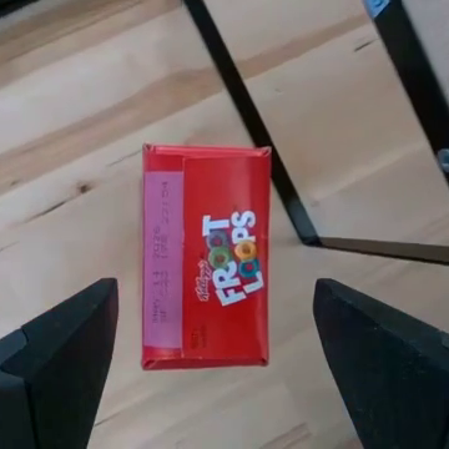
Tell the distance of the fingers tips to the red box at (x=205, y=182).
3.8cm

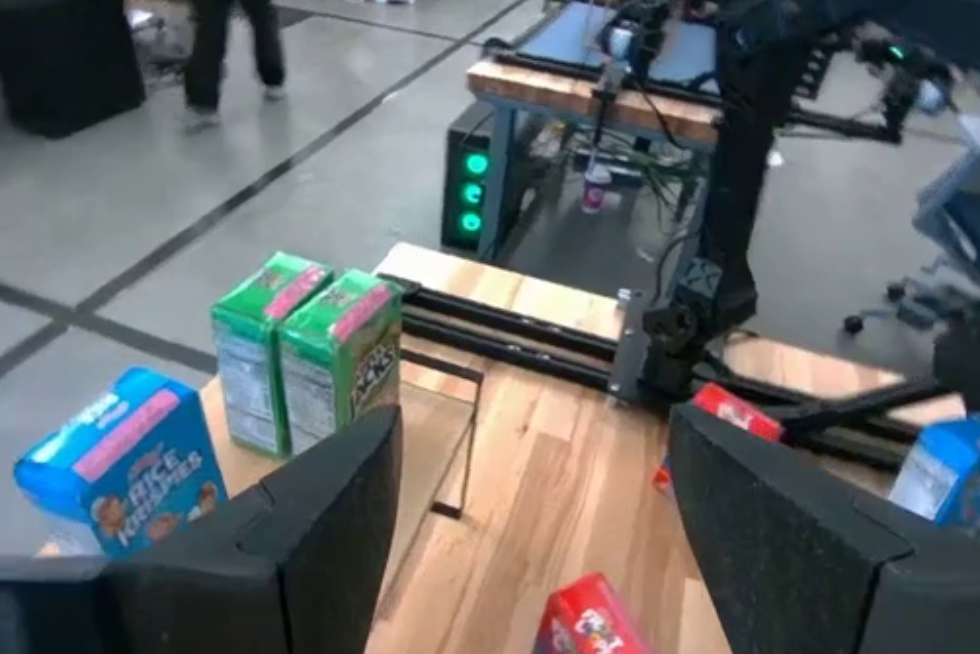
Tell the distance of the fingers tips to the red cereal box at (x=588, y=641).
32.6cm

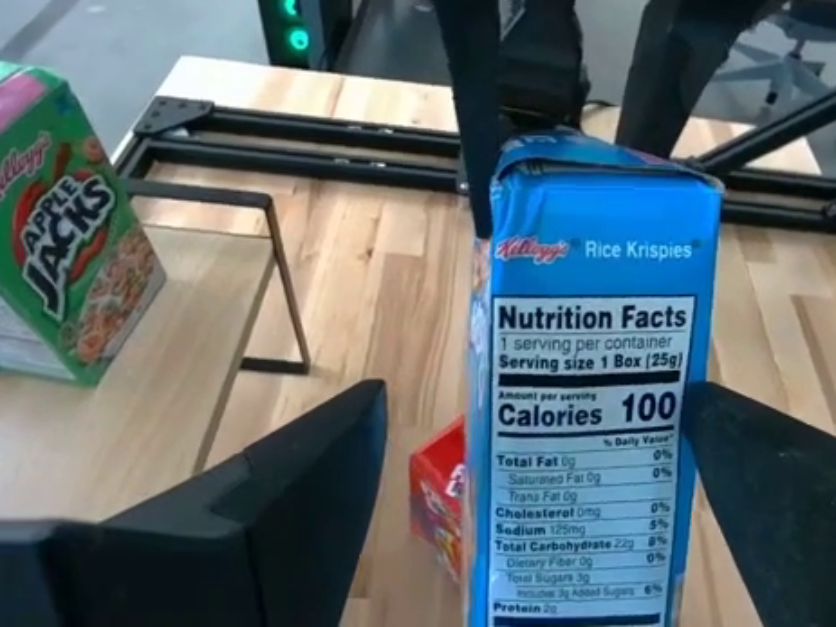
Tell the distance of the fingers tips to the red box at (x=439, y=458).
19.7cm

